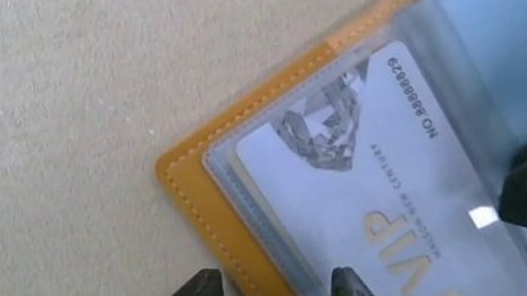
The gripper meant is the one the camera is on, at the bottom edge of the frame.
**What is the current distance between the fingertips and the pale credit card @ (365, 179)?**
~4.1 centimetres

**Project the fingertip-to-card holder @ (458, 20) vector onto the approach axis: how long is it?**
~6.6 centimetres

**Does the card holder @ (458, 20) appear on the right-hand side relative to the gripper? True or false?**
True

